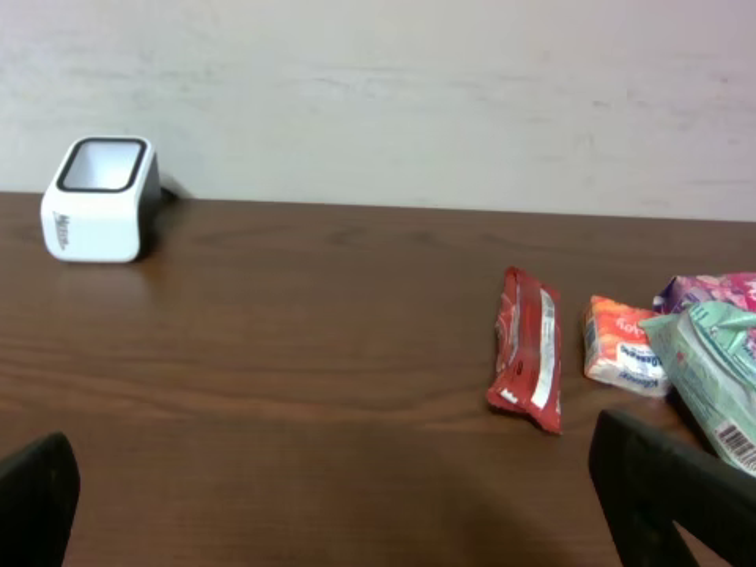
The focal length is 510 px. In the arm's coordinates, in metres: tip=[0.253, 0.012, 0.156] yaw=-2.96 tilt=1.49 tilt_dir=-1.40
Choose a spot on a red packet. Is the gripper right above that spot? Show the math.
Red packet: pixel (522, 392)
Going straight down, the gripper lands: below the image
Error right in the image ≈ 0.132 m
Error up in the image ≈ 0.180 m
Image right, in the arm's axes = (cos(yaw), sin(yaw)) = (cos(-2.96), sin(-2.96)) = (-0.984, -0.181)
Image up, in the arm's axes = (-sin(yaw), cos(yaw)) = (0.181, -0.984)
Move = error right * image right + error up * image up = 0.132 * (-0.984, -0.181) + 0.180 * (0.181, -0.984) = (-0.097, -0.201) m
Goal = tip + move = (0.253, 0.012) + (-0.097, -0.201) = (0.156, -0.189) m
Distance to move = sqrt((-0.097)^2 + (-0.201)^2) = 0.223 m
Lined up (within 0.02 m)? 0.223 >= 0.02, so no
